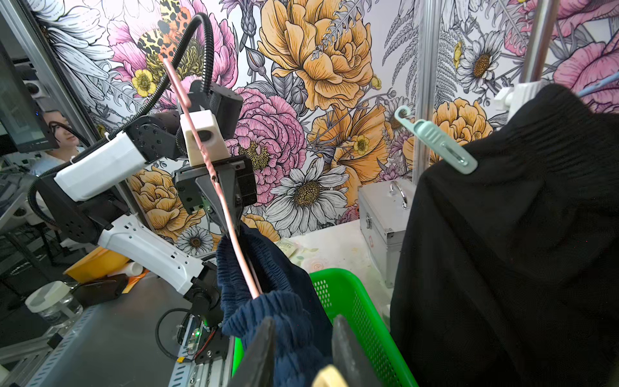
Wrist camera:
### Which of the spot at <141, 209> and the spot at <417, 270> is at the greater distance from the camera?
spot at <141, 209>

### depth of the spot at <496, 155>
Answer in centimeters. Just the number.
17.4

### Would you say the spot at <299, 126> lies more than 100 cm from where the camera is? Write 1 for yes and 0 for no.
0

